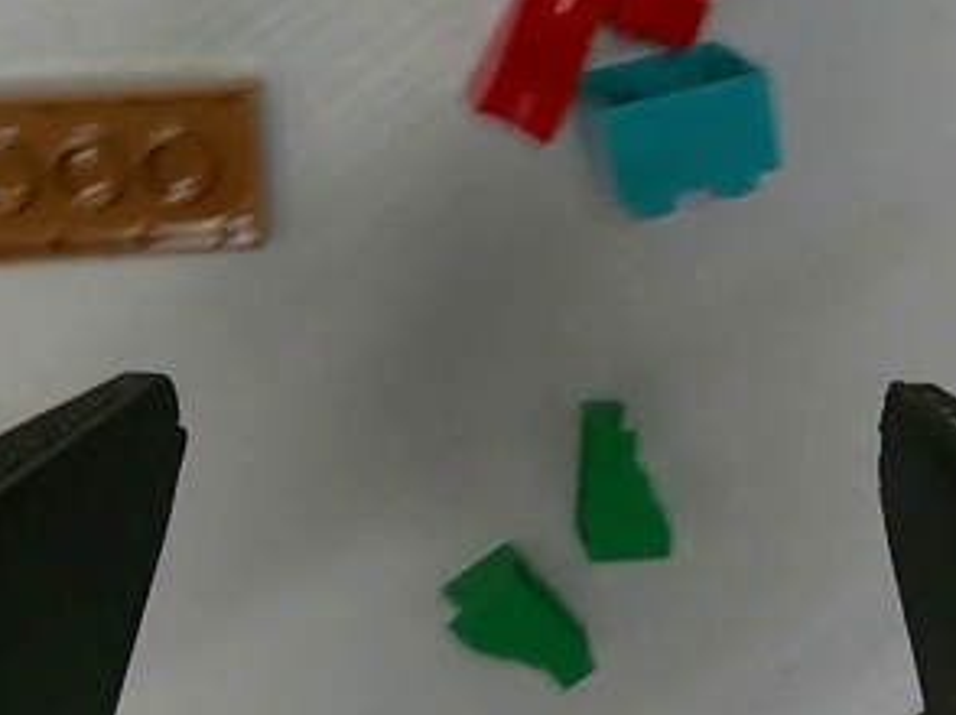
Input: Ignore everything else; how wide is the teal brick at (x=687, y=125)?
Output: 3.3 cm.
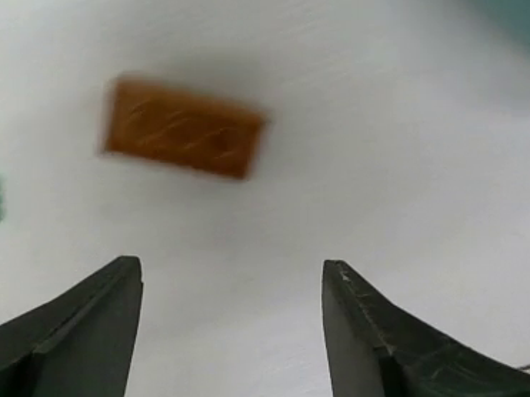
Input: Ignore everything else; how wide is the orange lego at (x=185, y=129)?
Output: 3.1 cm.
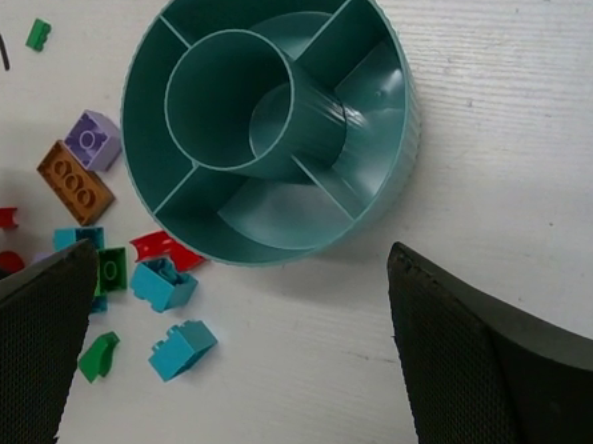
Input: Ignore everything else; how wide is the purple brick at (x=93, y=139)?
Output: 3.9 cm.
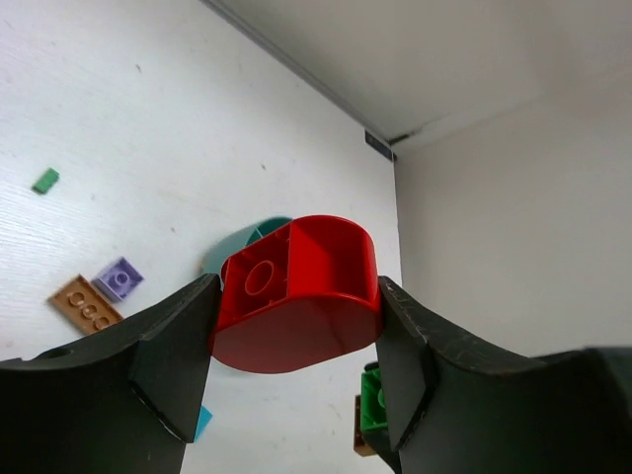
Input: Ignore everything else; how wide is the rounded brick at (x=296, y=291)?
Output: 5.3 cm.
